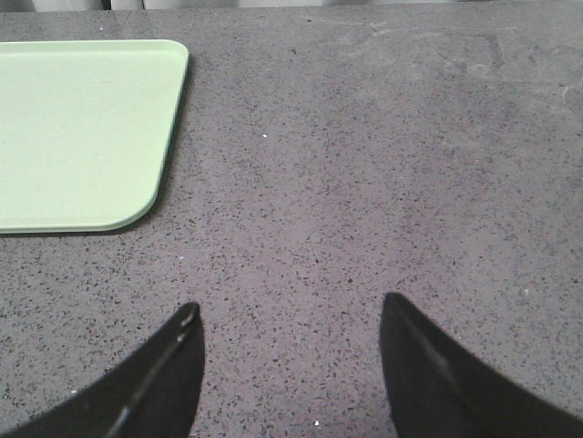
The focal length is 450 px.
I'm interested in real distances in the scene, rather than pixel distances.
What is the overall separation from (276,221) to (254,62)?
0.230 metres

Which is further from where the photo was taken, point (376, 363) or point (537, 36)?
point (537, 36)

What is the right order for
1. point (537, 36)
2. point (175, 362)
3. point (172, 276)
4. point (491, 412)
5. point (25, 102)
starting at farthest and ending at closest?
point (537, 36)
point (25, 102)
point (172, 276)
point (175, 362)
point (491, 412)

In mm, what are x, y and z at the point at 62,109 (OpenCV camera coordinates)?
(-213, -93, 426)

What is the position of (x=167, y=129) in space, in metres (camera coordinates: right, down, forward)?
(-0.105, -0.069, 0.390)

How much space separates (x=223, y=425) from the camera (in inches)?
9.44

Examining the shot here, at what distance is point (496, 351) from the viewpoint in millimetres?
266

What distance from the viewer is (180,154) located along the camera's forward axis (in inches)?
15.27

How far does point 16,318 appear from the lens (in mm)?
283

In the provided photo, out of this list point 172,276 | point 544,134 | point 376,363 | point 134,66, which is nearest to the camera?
point 376,363

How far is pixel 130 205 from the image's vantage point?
0.342 meters

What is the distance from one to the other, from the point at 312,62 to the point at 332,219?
226 millimetres

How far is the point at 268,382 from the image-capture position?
0.835 feet

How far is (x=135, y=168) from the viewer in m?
0.372

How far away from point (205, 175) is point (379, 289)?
0.168m

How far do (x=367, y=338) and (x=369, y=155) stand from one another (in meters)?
0.168

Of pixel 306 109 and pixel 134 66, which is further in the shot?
pixel 134 66

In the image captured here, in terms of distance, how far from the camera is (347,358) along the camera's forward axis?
263mm

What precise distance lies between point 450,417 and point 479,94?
433mm

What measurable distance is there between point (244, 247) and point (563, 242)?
225mm

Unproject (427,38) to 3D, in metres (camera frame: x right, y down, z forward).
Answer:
(0.160, -0.195, 0.520)

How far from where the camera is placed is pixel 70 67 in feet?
1.572

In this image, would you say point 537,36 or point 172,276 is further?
point 537,36
